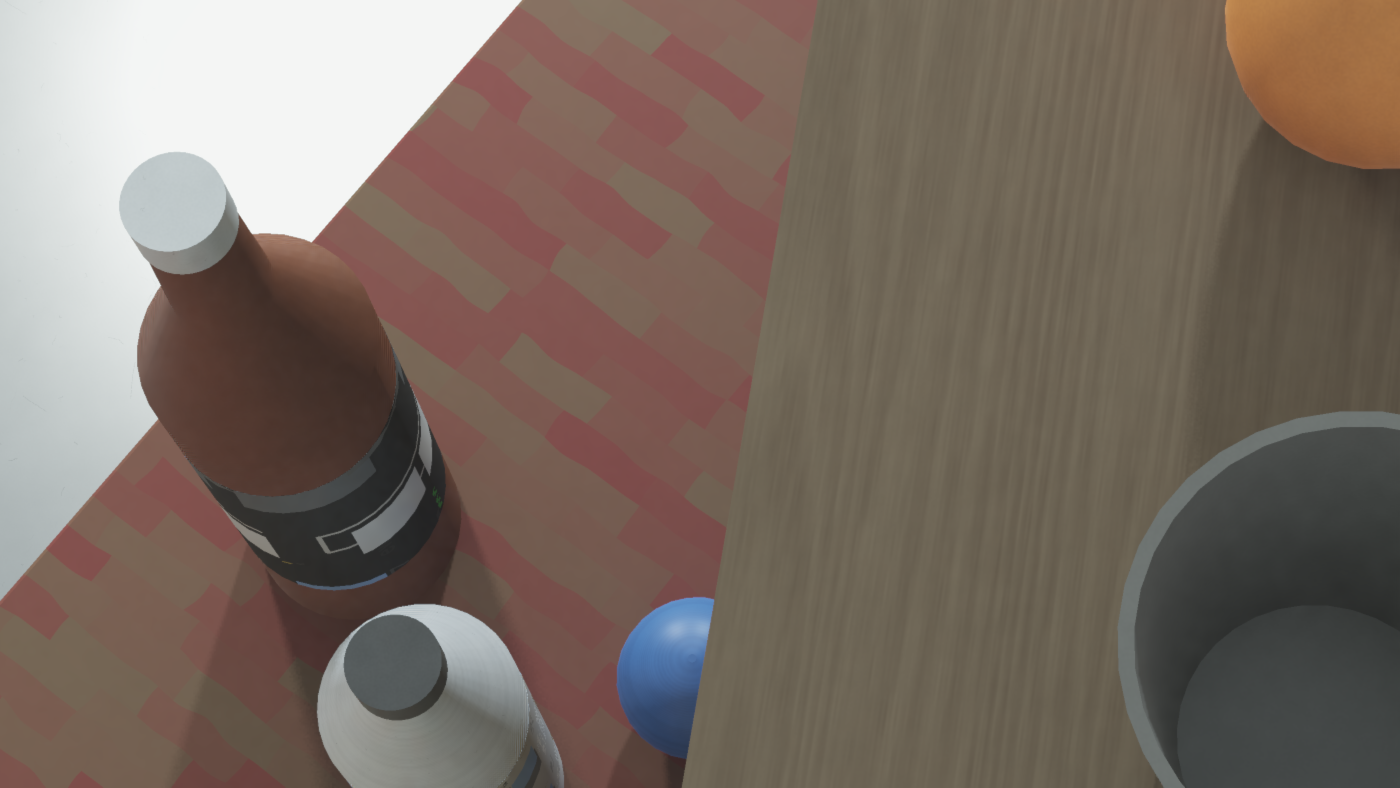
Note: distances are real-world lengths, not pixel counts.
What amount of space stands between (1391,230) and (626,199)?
53.4 centimetres

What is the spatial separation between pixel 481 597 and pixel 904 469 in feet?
1.587

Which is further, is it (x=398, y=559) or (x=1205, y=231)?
(x=398, y=559)

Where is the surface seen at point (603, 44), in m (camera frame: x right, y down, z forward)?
(-0.037, -0.136, 1.182)

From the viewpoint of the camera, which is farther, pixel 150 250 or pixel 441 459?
pixel 441 459

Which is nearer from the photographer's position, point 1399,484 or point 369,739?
point 1399,484

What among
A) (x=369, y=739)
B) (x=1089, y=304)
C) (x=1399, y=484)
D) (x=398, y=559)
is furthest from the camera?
(x=398, y=559)

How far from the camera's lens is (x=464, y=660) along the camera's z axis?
37.44 inches

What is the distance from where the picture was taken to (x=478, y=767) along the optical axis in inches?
37.74

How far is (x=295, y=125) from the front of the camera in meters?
1.863

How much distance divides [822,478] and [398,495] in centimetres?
39.7

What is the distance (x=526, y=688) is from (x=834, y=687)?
0.373 metres

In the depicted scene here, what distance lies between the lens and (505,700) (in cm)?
96.3

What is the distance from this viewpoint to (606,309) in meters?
1.145

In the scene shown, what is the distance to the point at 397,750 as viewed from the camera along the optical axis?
0.945m

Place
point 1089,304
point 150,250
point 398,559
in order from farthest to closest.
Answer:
point 398,559 > point 150,250 > point 1089,304

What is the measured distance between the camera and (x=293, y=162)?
1.855m

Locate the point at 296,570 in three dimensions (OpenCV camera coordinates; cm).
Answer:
(-14.0, 6.1, 105.5)

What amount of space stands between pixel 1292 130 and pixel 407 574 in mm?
517

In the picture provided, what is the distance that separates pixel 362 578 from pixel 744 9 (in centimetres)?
27.9

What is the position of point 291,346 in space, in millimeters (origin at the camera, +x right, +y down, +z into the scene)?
(-122, -14, 910)

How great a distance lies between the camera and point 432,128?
46.26 inches

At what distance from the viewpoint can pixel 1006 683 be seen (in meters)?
0.630
